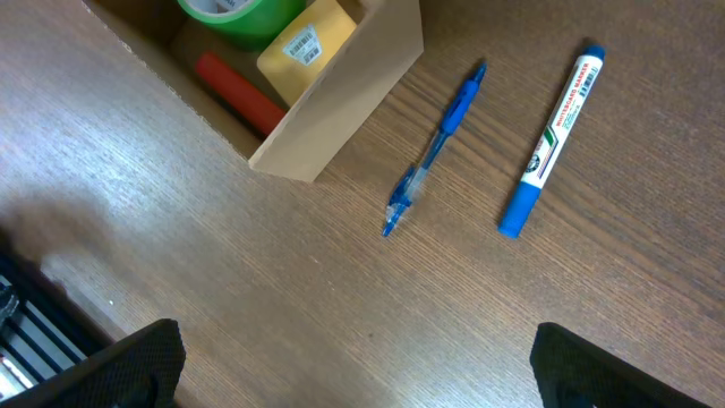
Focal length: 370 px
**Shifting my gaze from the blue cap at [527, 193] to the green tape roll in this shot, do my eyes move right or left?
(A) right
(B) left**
(B)

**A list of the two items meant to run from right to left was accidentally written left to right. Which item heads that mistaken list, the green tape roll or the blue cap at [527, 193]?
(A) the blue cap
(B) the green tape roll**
(B)

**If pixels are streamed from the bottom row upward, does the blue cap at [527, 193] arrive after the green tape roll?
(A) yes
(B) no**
(B)

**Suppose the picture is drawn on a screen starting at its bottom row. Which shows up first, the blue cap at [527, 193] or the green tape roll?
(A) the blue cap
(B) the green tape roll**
(A)

